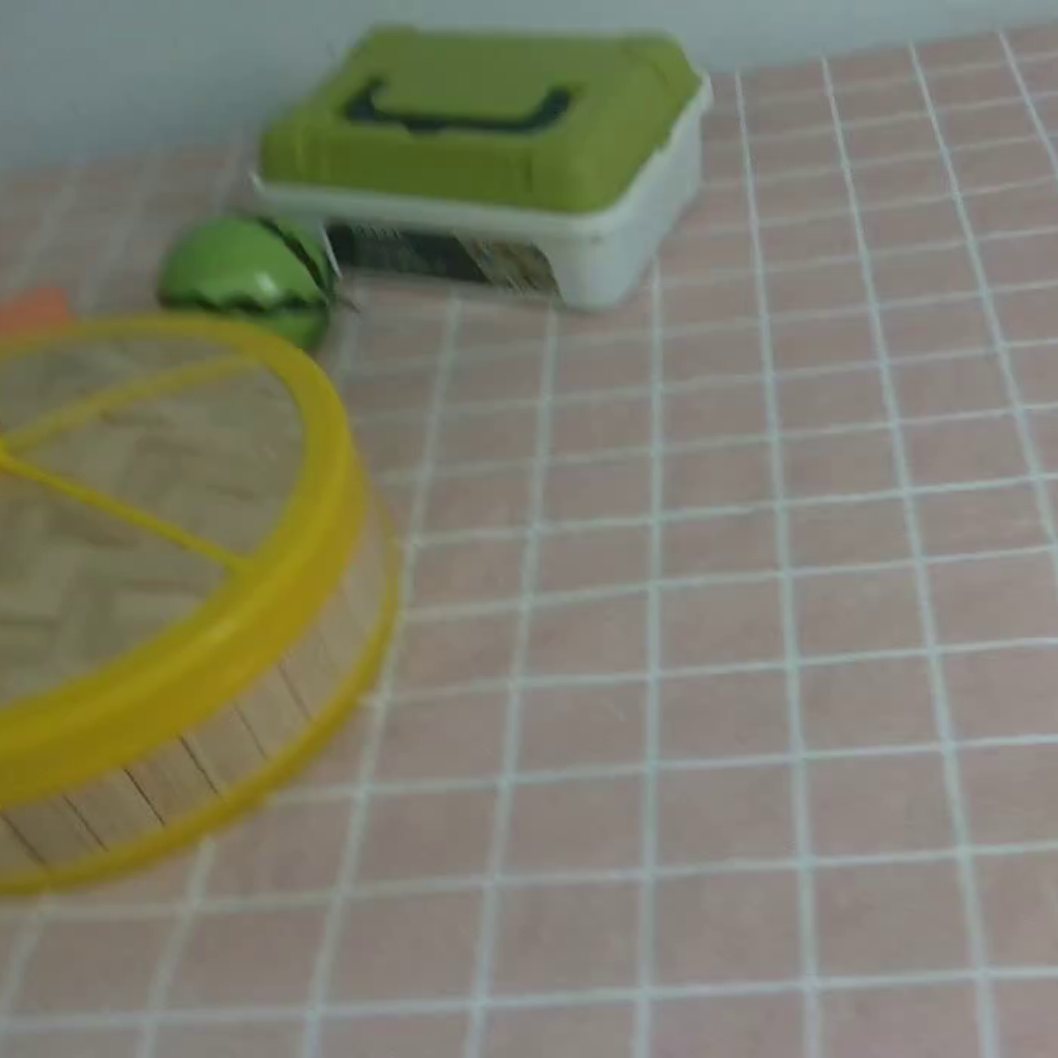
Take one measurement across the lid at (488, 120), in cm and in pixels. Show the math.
Physical size ~ 18.3 cm
Edges: (282, 114), (673, 126)
Size in the image = sqrt((673 - 282)**2 + (126 - 114)**2) = 391 px
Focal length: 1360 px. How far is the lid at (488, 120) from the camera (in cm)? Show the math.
Distance = focal length * physical size / size in the image = 1360 * 18.3 / 391 = 63.7 cm
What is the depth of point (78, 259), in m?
0.74
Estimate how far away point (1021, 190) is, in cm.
64.5
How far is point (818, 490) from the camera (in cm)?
53.0
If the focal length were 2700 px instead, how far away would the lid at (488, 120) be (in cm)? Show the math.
Distance = focal length * physical size / size in the image = 2700 * 18.3 / 391 = 126.4 cm
